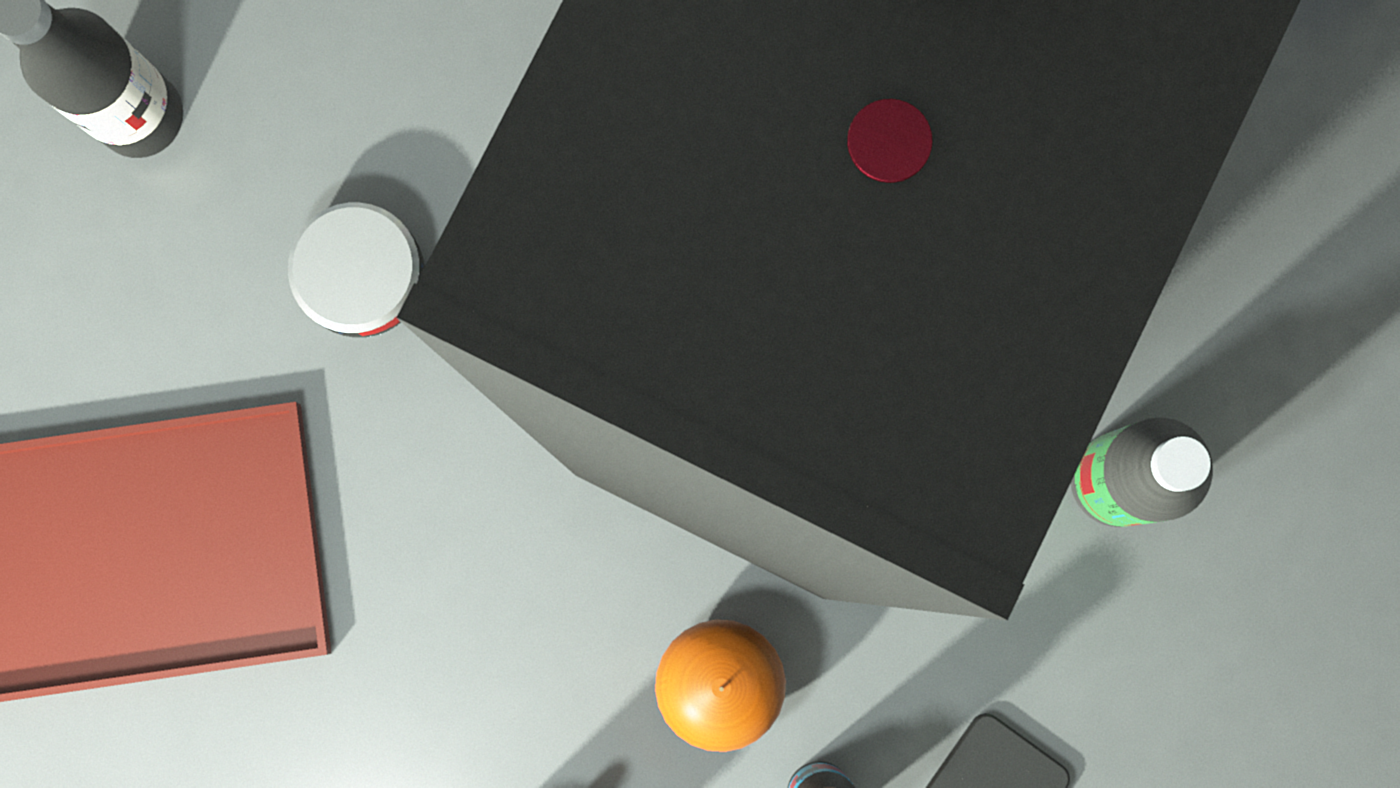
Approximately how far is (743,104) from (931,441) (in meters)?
0.104

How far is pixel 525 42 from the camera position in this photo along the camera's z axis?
1263 mm

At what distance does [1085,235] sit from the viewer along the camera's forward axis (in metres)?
0.505

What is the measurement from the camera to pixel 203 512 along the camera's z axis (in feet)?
4.030

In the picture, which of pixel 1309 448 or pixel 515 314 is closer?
pixel 515 314

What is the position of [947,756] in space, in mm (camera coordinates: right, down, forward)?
(159, 234, 1213)

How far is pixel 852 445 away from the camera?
49.9cm

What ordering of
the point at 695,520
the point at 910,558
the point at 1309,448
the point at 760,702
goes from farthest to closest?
the point at 1309,448, the point at 760,702, the point at 695,520, the point at 910,558

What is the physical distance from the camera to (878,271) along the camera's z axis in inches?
19.84

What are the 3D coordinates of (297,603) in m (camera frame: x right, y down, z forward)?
(-0.261, 0.136, 1.222)

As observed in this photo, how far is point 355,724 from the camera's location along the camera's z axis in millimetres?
1218

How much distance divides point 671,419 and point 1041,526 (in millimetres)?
102

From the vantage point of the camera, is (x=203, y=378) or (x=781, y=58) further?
(x=203, y=378)

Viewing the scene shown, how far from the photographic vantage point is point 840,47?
0.510m

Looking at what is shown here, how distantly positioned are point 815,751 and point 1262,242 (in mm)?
448

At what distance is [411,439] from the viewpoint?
1236mm

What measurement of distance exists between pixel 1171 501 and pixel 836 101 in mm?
648
